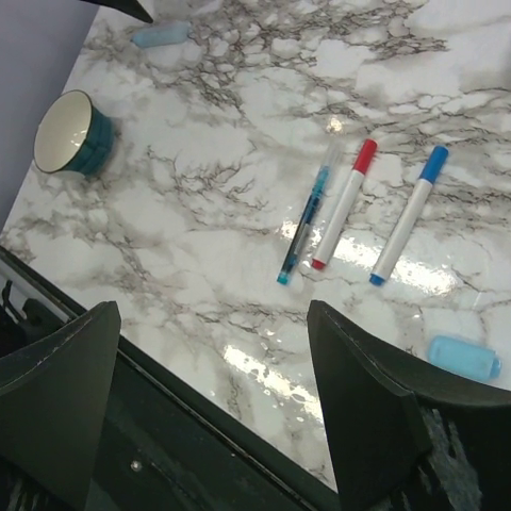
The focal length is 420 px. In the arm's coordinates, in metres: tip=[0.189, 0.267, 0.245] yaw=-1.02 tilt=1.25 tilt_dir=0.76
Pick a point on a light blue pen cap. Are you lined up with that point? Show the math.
Light blue pen cap: pixel (438, 157)
Spot straight below the gripper: (372, 357)
Offset right in the image ≈ 0.073 m
Offset up in the image ≈ 0.152 m
Image right, in the arm's axes = (cos(yaw), sin(yaw)) = (cos(-1.02), sin(-1.02)) = (0.523, -0.852)
Image up, in the arm's axes = (-sin(yaw), cos(yaw)) = (0.852, 0.523)
Move = offset right * image right + offset up * image up = 0.073 * (0.523, -0.852) + 0.152 * (0.852, 0.523) = (0.168, 0.017) m
Goal = tip + move = (0.189, 0.267) + (0.168, 0.017) = (0.357, 0.284) m
Distance to move = sqrt(0.168^2 + 0.017^2) = 0.169 m
Lined up (within 0.02 m)? 0.169 >= 0.02, so no
